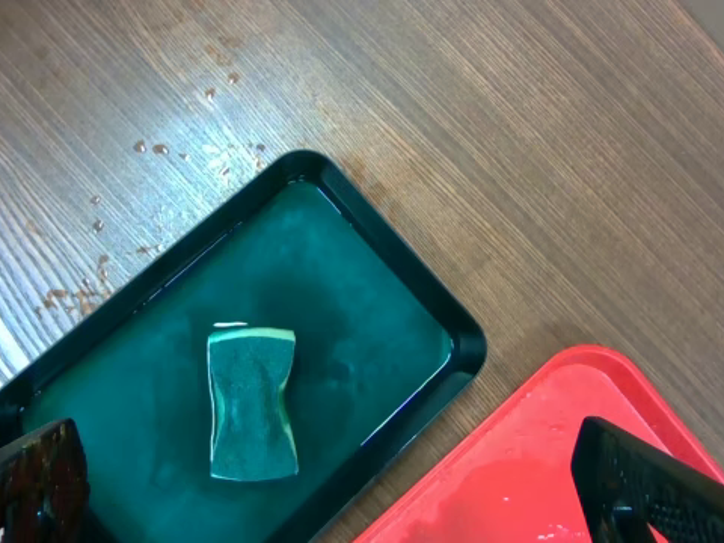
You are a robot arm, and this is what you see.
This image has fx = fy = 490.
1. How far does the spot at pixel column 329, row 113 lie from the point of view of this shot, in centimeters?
36.7 cm.
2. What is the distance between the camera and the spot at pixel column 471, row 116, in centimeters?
38.6 cm.
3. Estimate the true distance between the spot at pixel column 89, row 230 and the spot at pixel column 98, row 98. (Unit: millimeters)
96 mm.
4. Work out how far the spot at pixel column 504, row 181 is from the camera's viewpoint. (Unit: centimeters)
38.3 cm.
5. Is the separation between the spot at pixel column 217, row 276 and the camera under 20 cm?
No.
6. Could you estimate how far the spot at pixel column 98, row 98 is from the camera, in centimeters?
33.7 cm.
